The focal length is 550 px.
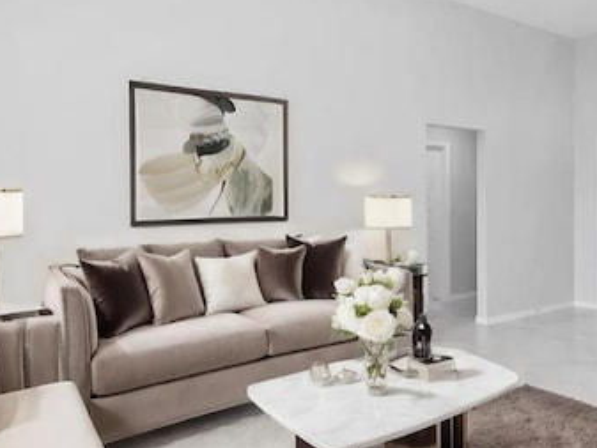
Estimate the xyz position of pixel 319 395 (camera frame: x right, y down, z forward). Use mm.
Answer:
(89, 654, 2156)

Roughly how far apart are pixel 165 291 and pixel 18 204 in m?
0.86

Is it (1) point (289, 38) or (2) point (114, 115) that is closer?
(2) point (114, 115)

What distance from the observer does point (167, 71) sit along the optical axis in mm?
3648

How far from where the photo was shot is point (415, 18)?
4.70 m

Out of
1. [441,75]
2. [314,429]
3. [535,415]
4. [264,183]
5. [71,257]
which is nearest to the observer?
[314,429]

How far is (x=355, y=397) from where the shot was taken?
2115mm

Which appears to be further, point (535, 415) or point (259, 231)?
point (259, 231)

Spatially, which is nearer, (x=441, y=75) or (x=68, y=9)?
(x=68, y=9)

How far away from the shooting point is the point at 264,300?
362 centimetres

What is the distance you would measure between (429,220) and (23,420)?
5.10 meters

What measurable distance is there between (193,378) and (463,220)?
4.42 m

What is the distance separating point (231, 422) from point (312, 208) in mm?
1787

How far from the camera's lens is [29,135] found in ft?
10.7

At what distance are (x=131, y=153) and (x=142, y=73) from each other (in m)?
0.51

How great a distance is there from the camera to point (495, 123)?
5.25m

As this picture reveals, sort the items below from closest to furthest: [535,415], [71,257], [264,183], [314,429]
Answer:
[314,429] < [535,415] < [71,257] < [264,183]

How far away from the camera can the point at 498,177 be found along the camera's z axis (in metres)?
5.29

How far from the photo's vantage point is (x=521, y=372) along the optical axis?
3.66 meters

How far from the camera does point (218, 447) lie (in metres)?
2.74

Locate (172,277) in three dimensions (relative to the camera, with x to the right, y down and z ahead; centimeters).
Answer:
(-70, 29, 323)

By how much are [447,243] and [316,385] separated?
4.50 m

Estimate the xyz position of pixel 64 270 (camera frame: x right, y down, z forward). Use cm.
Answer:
(-127, 25, 318)
